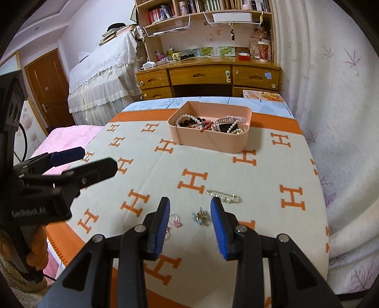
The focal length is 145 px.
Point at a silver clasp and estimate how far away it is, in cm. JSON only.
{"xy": [225, 196], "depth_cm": 21.3}
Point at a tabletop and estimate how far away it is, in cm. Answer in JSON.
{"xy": [236, 179], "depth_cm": 23.3}
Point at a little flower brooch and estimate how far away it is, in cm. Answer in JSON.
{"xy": [200, 217], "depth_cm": 19.9}
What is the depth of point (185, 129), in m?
0.28
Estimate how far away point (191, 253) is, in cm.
16.5
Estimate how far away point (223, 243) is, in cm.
7.3
